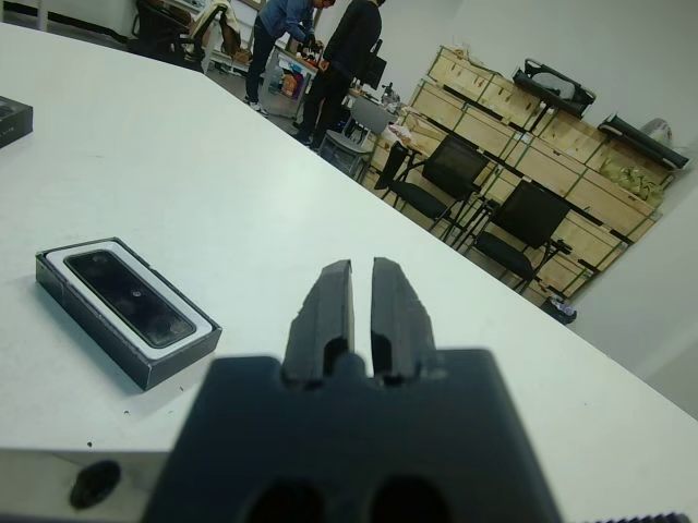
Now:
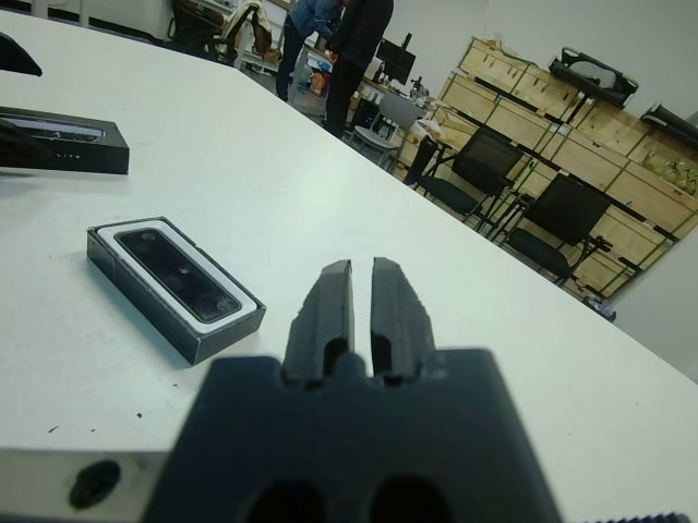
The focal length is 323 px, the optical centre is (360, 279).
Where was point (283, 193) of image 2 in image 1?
[246, 205]
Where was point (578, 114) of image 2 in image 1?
[540, 123]
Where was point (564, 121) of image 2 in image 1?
[527, 130]
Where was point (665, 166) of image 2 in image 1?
[620, 173]
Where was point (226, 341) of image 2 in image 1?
[178, 366]
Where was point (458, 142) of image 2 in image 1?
[428, 148]
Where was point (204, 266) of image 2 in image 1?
[158, 288]
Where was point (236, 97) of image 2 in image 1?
[200, 104]
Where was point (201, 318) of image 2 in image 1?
[153, 343]
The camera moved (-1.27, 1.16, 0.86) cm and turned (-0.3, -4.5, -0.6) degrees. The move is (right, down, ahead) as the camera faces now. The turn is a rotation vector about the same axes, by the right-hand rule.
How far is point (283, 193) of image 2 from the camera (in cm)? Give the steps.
Match in image 1: (246, 205)
Lens distortion: small
Corrected for the turn = (246, 205) rotated by (0.3, 4.5, 0.6) degrees = (274, 204)
Disparity in y = 204 - 193 = 11 px
Pixels from centre = 204 - 279 = -75 px
Depth = (focal length × move down - pixels from centre × move ahead) / disparity = (323 × 1.16 - (-75) × 0.86) / 11 = (374.68 - (-64.5)) / 11 = 439.18 / 11 = 39.9 cm
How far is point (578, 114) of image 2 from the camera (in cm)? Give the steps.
Match in image 1: (540, 123)
Lens distortion: small
Corrected for the turn = (540, 123) rotated by (0.3, 4.5, 0.6) degrees = (577, 115)
Disparity in x = 577 - 578 = -1 px, too small to triangulate
Depth ≈ 263.5 cm
